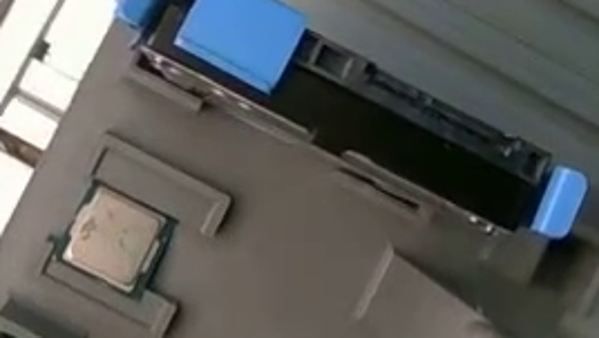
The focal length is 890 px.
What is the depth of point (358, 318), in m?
0.357
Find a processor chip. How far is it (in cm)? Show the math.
Pixel: (117, 236)
Opposite edges: (74, 219), (154, 259)
Size in the image = sqrt((154 - 74)^2 + (259 - 219)^2) = 89 px
Physical size ≈ 3.5 cm
Distance = focal length * physical size / size in the image = 890 * 3.5 / 89 = 35.0 cm
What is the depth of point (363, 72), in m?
0.213
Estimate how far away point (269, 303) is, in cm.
35.6
